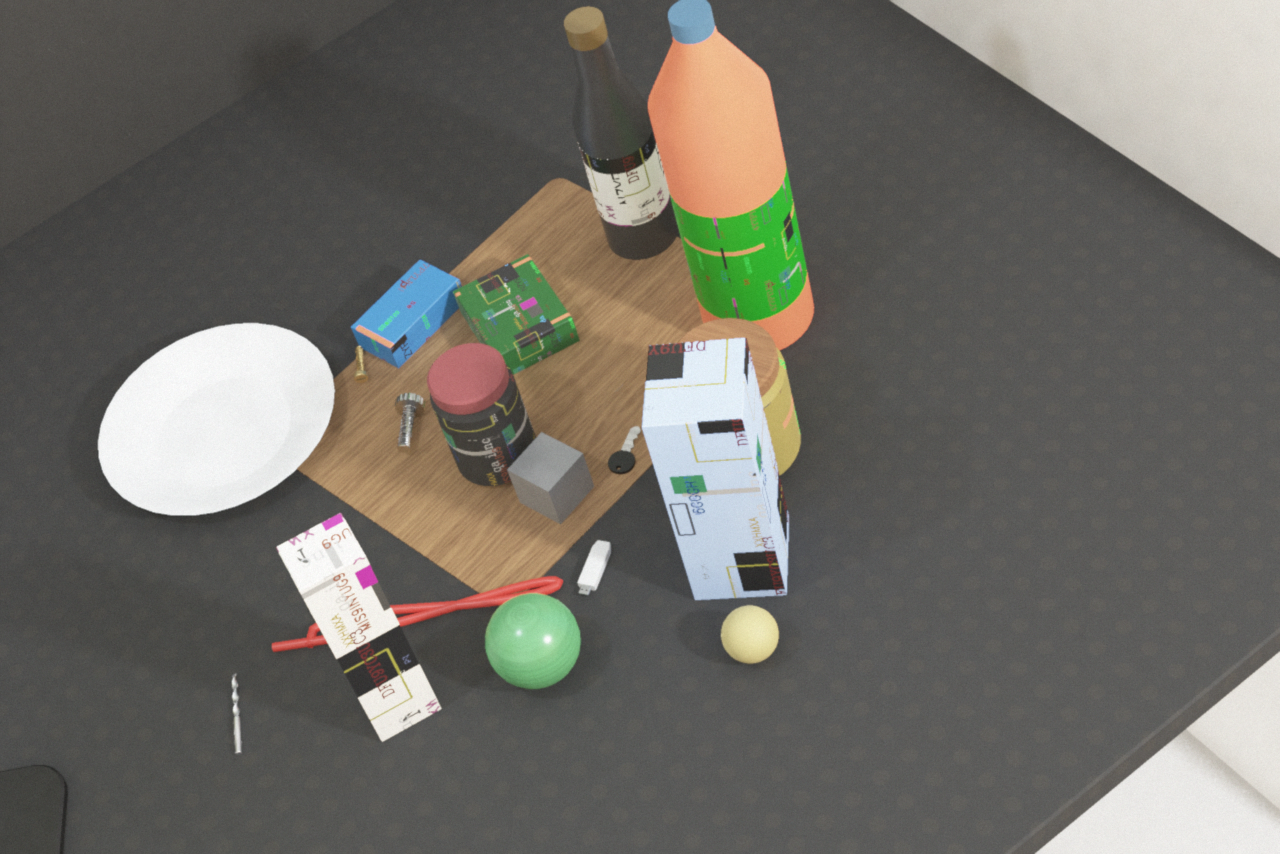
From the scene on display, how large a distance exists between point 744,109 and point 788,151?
1.049 ft

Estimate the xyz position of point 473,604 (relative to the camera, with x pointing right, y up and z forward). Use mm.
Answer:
(-121, -130, 1603)

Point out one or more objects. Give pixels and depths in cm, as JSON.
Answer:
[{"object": "box", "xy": [717, 467], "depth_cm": 145.0}]

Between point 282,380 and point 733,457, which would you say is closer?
point 733,457

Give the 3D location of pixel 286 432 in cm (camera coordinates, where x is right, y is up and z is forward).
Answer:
(-28.1, -0.4, 174.6)

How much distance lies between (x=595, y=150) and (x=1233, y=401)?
20.34 inches

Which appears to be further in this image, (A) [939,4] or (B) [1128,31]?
(A) [939,4]

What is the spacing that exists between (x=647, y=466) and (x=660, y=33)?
19.41 inches

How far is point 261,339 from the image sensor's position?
1797 millimetres

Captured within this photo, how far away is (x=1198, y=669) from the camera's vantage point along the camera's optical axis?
57.51 inches

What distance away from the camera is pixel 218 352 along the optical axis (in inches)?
70.98

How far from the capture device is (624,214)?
1.755 metres

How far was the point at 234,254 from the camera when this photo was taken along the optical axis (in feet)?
6.220

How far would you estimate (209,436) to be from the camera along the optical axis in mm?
1760

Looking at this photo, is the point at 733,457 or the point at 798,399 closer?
the point at 733,457

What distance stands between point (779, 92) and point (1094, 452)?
47.8 centimetres

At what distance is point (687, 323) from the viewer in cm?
174.2

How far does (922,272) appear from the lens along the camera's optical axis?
1729mm
